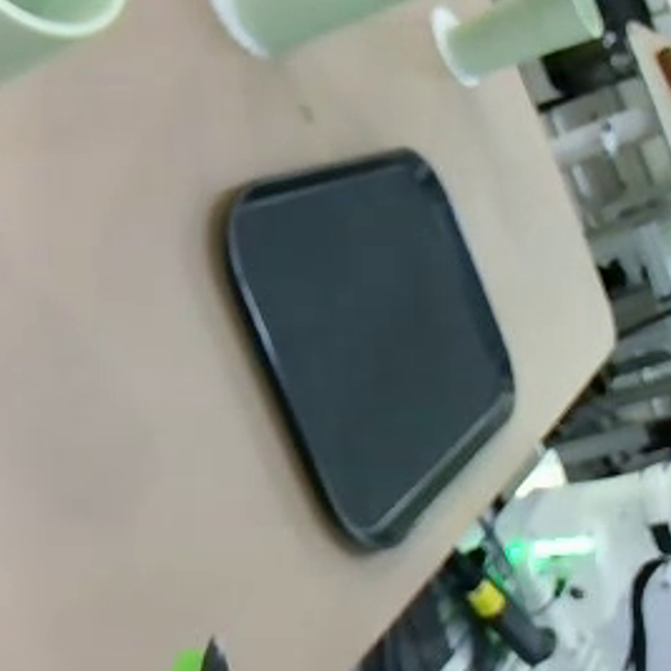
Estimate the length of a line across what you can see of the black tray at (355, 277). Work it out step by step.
Actual span ~ 26.0 cm
Edges: (313, 172), (438, 490)
Span in pixels = sqrt((438 - 313)**2 + (490 - 172)**2) = 342 px
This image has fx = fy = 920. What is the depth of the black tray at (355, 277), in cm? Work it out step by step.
Depth = focal length * actual span / span in pixels = 920 * 26.0 / 342 = 69.9 cm
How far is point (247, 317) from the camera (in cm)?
56.1
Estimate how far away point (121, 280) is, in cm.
48.2
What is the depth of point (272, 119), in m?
0.651
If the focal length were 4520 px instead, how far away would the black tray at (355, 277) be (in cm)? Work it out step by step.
Depth = focal length * actual span / span in pixels = 4520 * 26.0 / 342 = 343.6 cm
